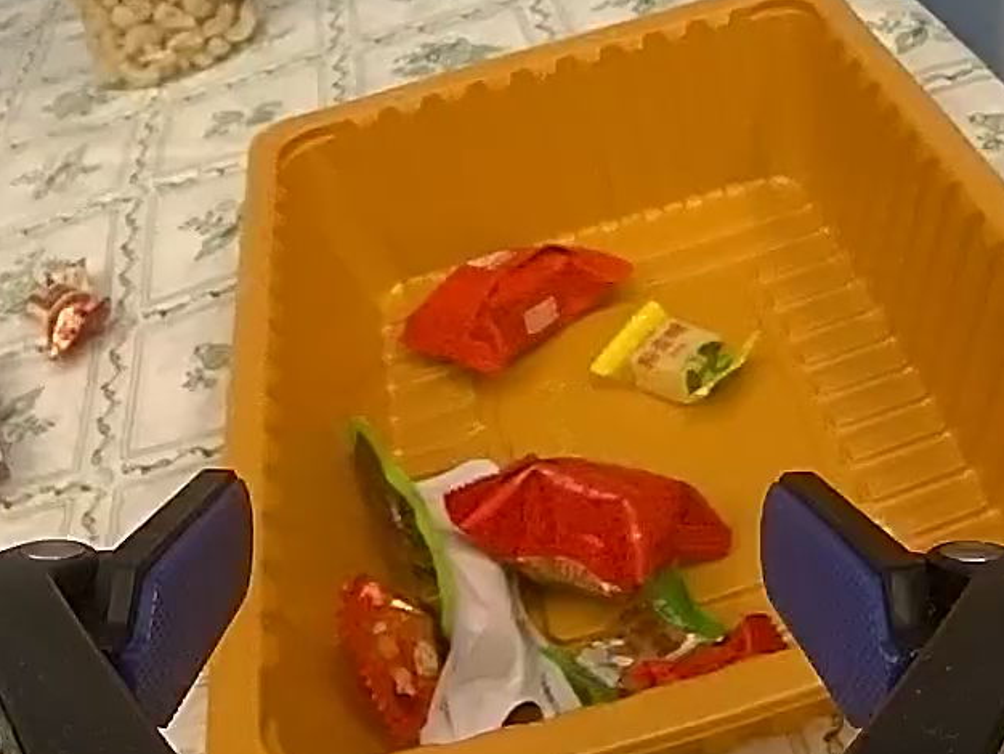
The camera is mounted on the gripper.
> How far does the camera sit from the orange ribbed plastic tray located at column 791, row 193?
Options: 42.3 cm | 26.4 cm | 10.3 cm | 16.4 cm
42.3 cm
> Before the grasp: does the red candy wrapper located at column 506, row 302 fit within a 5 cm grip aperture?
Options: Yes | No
Yes
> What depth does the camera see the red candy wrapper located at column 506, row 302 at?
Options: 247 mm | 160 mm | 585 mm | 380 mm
380 mm
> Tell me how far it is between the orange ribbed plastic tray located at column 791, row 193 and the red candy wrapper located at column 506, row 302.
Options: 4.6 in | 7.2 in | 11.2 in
4.6 in
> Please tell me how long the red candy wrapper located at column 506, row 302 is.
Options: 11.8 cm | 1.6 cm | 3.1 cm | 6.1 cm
6.1 cm
